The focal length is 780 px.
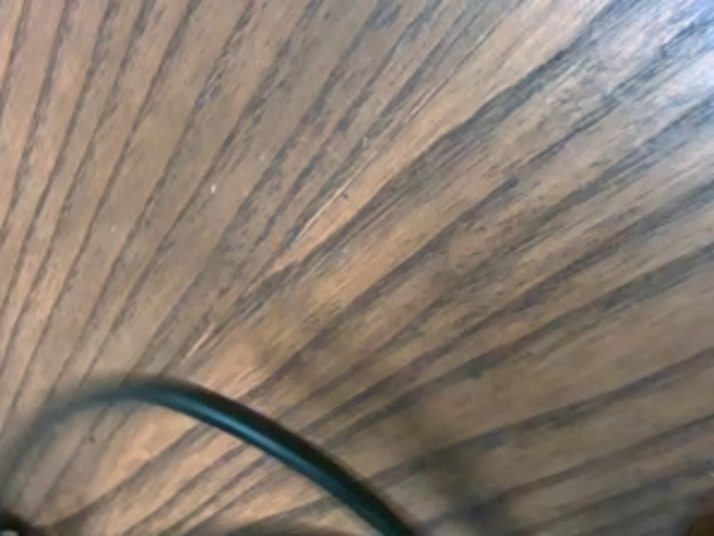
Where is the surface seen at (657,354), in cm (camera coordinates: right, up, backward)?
(3.4, -1.0, -9.0)

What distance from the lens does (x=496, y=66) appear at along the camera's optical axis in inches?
3.58

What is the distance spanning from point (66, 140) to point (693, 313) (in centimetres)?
11.4

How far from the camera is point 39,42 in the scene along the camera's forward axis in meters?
0.142

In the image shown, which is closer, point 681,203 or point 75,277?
point 681,203

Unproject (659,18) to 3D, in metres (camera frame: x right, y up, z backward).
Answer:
(0.030, 0.025, -0.079)

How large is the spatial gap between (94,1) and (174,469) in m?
0.092

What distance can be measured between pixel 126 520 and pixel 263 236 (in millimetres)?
95

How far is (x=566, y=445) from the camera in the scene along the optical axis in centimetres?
10.1

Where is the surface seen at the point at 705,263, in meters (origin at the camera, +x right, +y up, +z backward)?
(0.037, 0.000, -0.084)

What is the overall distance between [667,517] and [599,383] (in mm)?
19

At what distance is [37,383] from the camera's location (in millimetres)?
186

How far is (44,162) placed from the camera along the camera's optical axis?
154 millimetres

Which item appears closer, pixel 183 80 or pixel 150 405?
pixel 183 80

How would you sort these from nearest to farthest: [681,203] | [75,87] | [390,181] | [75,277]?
[681,203] < [390,181] < [75,87] < [75,277]

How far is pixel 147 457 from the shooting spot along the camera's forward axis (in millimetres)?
165

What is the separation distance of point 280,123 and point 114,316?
6.5 cm

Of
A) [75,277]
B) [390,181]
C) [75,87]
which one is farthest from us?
[75,277]

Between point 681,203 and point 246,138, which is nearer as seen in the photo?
point 681,203

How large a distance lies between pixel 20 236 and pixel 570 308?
0.409 feet

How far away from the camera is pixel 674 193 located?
0.273 ft

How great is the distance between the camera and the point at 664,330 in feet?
0.290

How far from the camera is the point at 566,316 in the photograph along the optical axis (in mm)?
95
